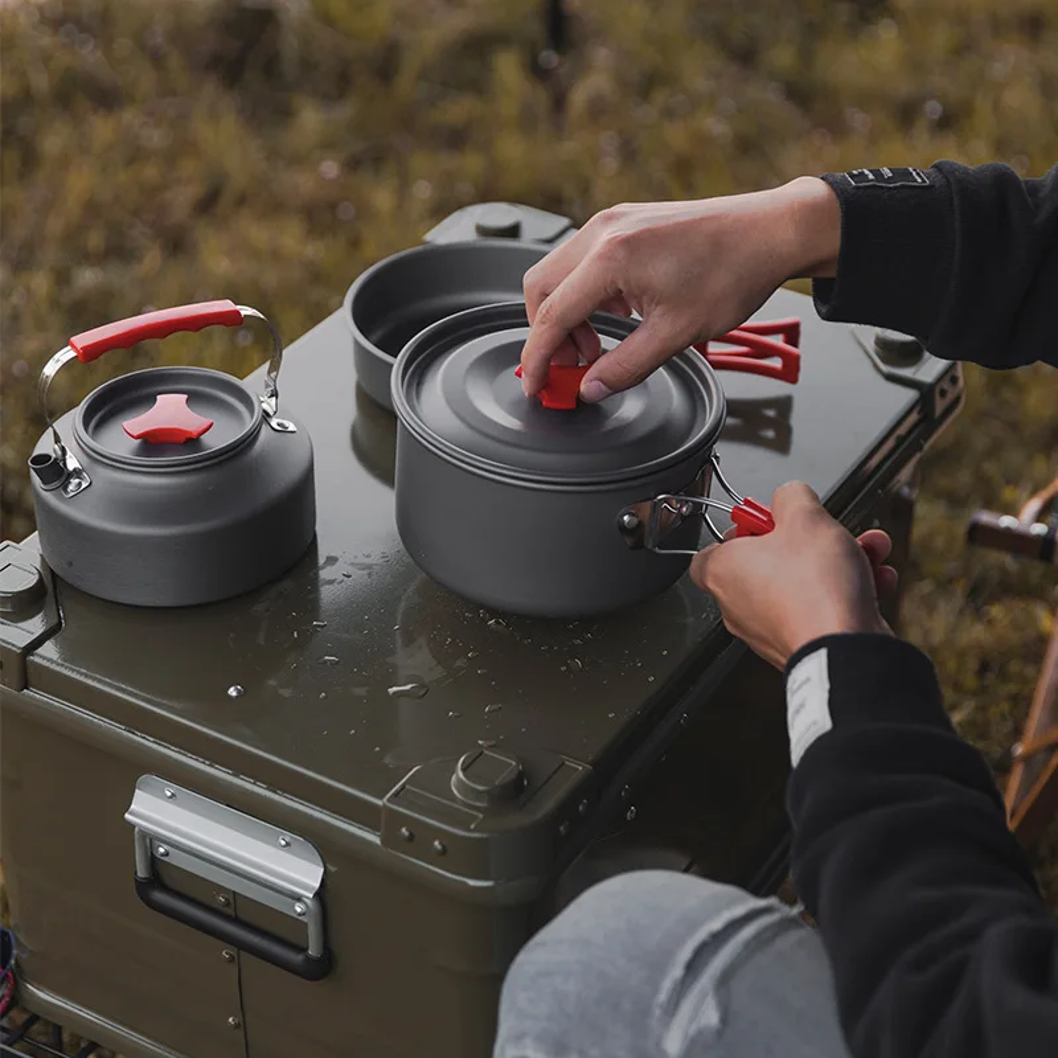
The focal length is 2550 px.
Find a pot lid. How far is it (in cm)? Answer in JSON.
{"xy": [533, 434], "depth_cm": 131.4}
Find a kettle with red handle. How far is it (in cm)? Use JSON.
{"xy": [172, 472], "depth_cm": 132.2}
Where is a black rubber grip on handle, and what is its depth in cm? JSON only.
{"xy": [233, 931], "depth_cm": 134.4}
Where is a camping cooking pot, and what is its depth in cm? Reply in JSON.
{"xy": [552, 471], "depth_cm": 129.8}
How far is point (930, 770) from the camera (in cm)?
114.0
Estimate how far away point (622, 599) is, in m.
1.353
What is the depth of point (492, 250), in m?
1.605
